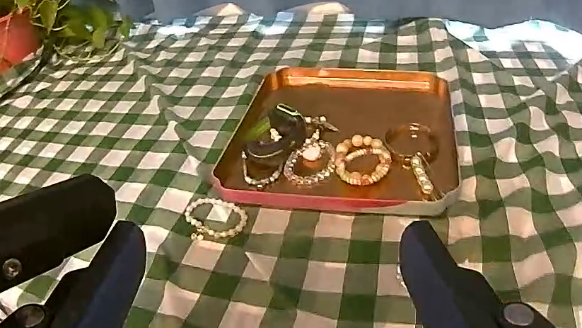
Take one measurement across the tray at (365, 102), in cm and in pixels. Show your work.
Actual span: about 26.0 cm
Edges: (233, 134), (456, 145)
Span in the image = sqrt((456 - 233)^2 + (145 - 134)^2) = 223 px
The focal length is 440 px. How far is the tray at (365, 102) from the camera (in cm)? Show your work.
Depth = focal length * actual span / span in the image = 440 * 26.0 / 223 = 51.3 cm
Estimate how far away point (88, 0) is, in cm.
83.5
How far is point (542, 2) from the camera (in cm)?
60.1
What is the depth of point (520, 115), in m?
0.46
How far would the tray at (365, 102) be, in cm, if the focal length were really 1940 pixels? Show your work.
Depth = focal length * actual span / span in the image = 1940 * 26.0 / 223 = 226.2 cm
